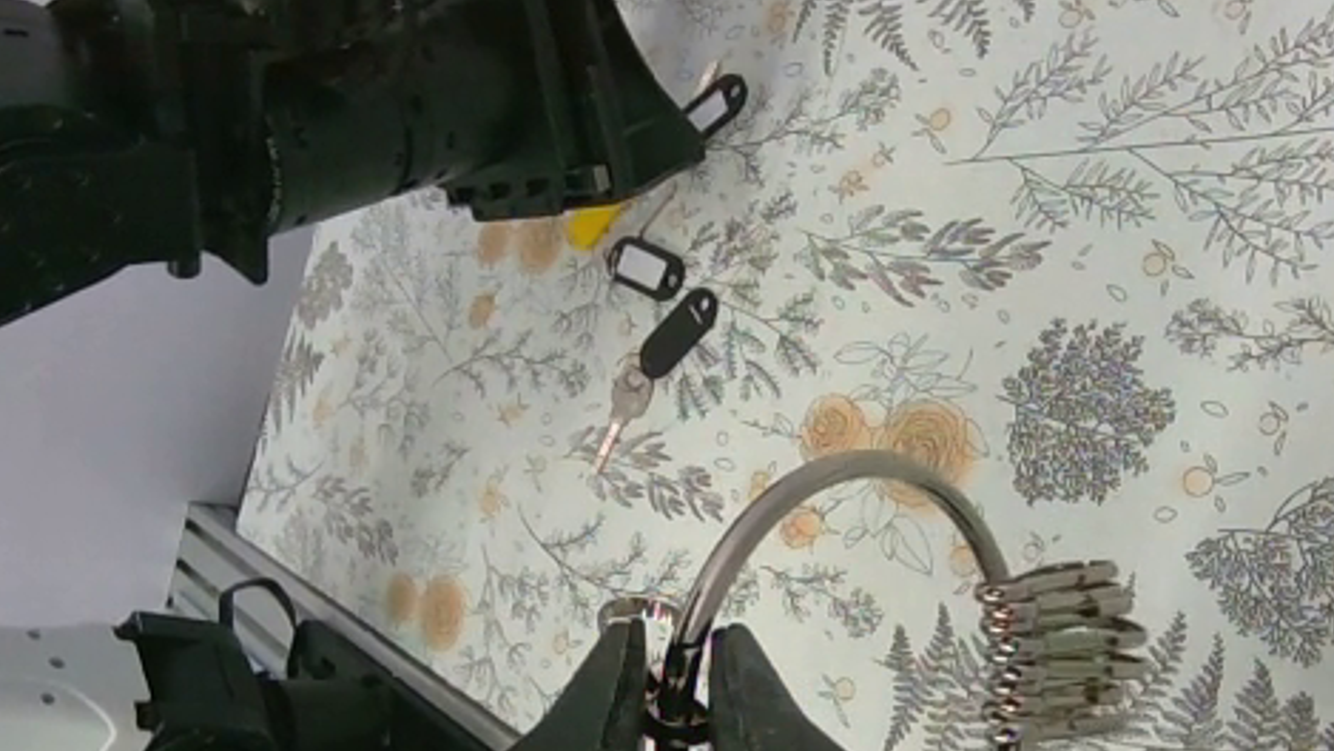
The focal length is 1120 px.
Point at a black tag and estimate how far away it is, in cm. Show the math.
Pixel: (686, 325)
Endpoints: (644, 369), (716, 297)
Apparent size = sqrt((716 - 644)**2 + (369 - 297)**2) = 102 px
Physical size ~ 4.6 cm
Depth = focal length * physical size / apparent size = 1120 * 4.6 / 102 = 50.5 cm
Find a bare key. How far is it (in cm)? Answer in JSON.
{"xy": [630, 388], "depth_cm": 50.9}
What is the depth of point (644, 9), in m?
0.54
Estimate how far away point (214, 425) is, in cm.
80.0
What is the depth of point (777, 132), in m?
0.47
